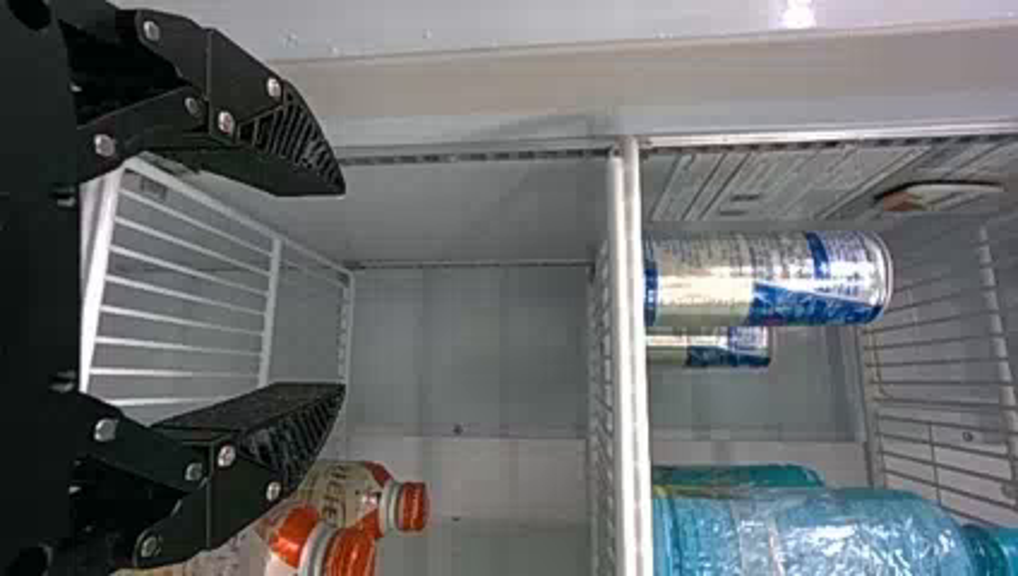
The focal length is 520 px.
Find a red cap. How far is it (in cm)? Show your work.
Position in the image: (349, 543)
Opposite edges: (327, 552), (375, 552)
Span in pixels = 375 - 327 = 48 px
Physical span ≈ 2.7 cm
Distance from the camera = focal length · physical span / span in pixels = 520 · 2.7 / 48 = 29.2 cm
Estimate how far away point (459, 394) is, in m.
0.589
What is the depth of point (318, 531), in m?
0.300
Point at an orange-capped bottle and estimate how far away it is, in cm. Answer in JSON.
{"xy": [351, 490], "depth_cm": 40.6}
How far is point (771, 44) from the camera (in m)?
0.210
